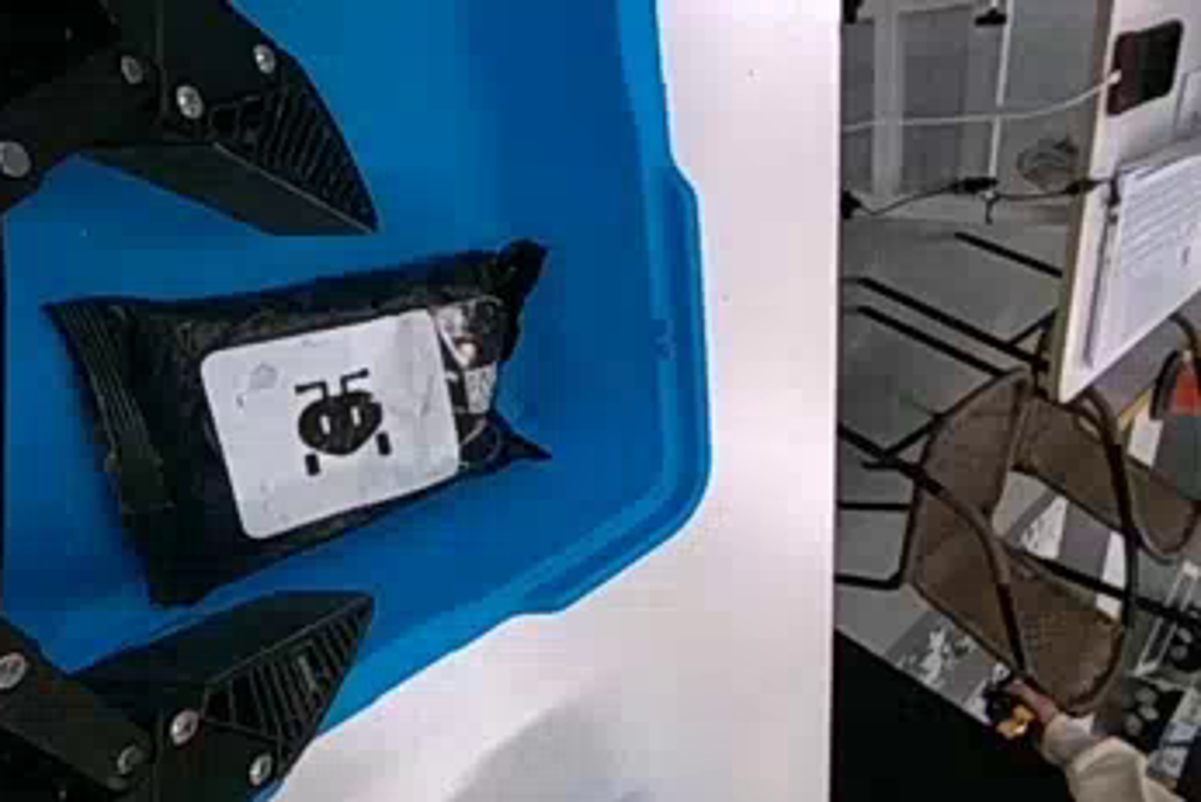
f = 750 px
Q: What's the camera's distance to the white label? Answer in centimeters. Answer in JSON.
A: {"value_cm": 20.6}
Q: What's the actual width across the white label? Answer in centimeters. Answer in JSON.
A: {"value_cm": 6.7}
